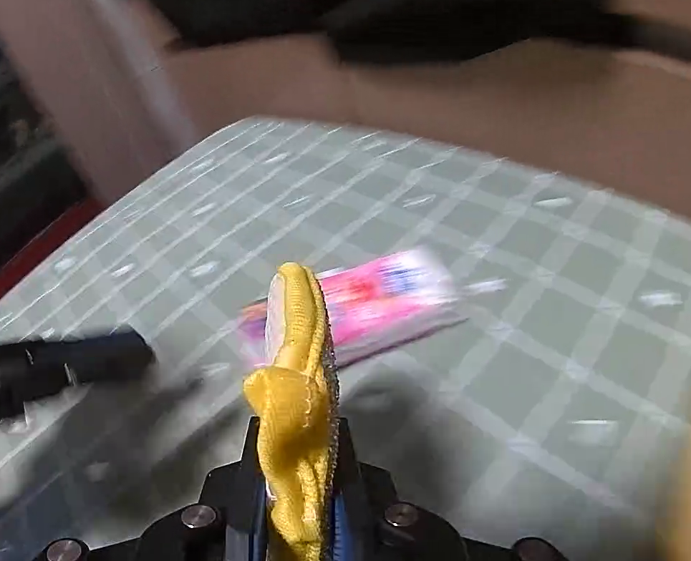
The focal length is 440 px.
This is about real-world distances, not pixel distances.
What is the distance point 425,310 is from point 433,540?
0.544 feet

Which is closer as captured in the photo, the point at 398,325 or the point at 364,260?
the point at 398,325

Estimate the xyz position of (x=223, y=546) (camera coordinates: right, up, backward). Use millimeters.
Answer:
(-22, -49, -68)

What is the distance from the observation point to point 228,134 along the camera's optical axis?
548mm

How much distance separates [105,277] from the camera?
37.0 cm

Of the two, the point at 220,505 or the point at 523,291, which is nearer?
the point at 220,505

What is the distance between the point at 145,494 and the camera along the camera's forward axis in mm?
200

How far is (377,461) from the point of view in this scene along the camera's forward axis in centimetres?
19.2

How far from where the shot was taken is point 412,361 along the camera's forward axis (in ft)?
0.75

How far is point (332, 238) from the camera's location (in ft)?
1.06

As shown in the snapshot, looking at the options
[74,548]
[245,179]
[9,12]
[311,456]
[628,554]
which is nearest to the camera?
[74,548]

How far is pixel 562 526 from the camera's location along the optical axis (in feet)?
0.48

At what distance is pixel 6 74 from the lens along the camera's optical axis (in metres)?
1.51

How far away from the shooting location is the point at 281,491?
7.8 centimetres

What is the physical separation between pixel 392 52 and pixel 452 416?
30.7 cm

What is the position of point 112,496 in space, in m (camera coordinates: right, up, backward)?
(-0.130, -0.122, -0.202)

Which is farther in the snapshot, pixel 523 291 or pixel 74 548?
pixel 523 291

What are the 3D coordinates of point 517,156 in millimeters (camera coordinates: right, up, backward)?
(147, 106, -345)

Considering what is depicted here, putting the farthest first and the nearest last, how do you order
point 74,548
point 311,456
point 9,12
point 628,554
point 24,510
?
point 9,12 → point 24,510 → point 628,554 → point 311,456 → point 74,548

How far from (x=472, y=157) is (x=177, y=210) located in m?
0.29

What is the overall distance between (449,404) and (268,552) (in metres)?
0.14

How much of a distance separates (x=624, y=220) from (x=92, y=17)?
86.3cm

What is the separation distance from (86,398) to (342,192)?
0.26 metres
